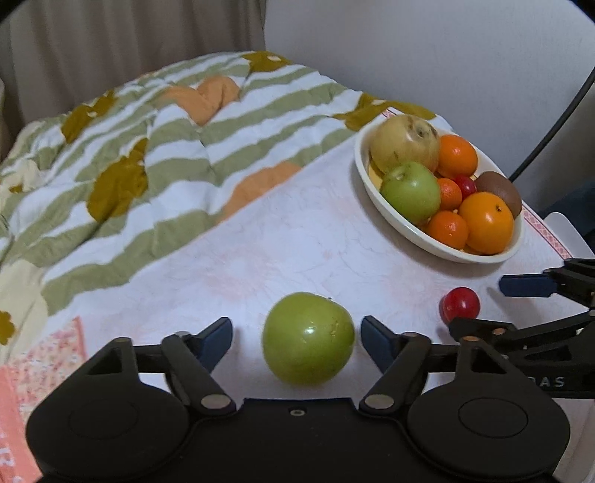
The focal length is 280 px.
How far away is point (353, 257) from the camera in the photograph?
0.708ft

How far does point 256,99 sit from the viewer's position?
65.5 centimetres

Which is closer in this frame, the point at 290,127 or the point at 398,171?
the point at 398,171

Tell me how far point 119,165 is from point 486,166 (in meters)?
0.649

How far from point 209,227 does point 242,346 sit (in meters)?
0.278

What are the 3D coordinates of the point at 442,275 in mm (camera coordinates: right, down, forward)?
(123, 14, 215)

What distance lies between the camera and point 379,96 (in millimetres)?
818

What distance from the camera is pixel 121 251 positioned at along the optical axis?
0.396 meters

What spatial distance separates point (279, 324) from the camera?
0.456 ft

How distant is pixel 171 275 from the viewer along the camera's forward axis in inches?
8.30

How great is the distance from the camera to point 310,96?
26.14 inches

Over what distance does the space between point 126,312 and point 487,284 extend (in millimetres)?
312

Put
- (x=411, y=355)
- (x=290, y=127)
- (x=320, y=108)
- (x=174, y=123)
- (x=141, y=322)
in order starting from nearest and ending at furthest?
(x=411, y=355) → (x=141, y=322) → (x=174, y=123) → (x=290, y=127) → (x=320, y=108)

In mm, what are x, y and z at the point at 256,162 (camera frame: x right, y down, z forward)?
(-84, -192, 523)

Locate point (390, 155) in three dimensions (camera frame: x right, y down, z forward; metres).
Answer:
(0.083, -0.094, 0.230)

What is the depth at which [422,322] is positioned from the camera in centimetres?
19.2

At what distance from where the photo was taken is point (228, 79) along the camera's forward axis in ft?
2.156

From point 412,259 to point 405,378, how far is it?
0.165 metres

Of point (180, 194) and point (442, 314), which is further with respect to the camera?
point (180, 194)

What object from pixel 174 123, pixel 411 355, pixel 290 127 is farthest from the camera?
pixel 290 127

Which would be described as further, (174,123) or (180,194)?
(174,123)

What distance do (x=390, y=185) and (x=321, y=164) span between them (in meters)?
0.107

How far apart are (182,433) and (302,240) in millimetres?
182
